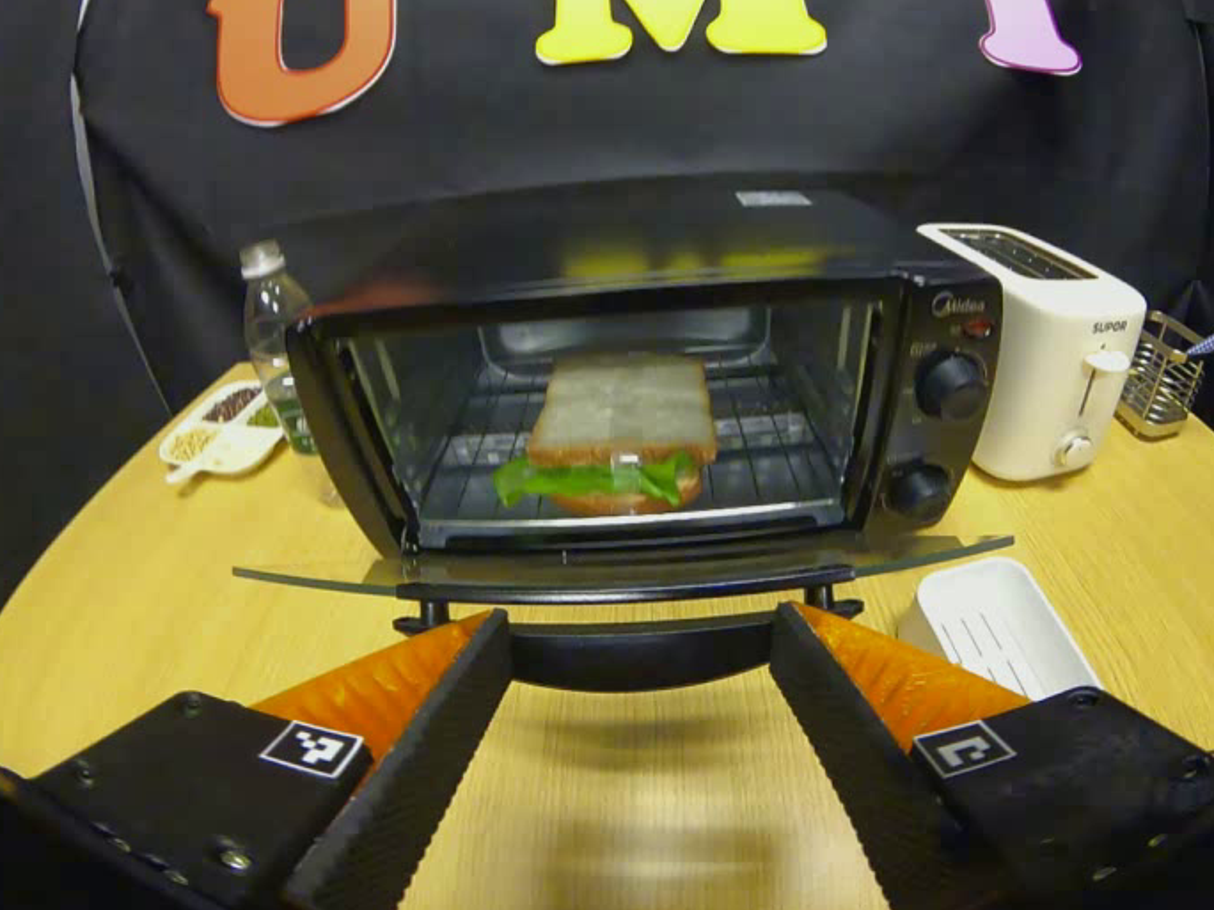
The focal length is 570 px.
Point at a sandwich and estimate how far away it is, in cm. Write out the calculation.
Location: (622, 451)
Edges: (531, 434), (716, 434)
Apparent span = 716 - 531 = 185 px
True span ≈ 9.8 cm
Depth = focal length × true span / apparent span = 570 × 9.8 / 185 = 30.2 cm
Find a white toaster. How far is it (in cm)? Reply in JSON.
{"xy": [1071, 318], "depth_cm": 26.4}
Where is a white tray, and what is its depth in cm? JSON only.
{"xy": [984, 619], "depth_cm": 24.0}
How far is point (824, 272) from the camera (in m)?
0.221
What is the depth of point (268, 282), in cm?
29.4
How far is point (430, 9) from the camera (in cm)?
48.9
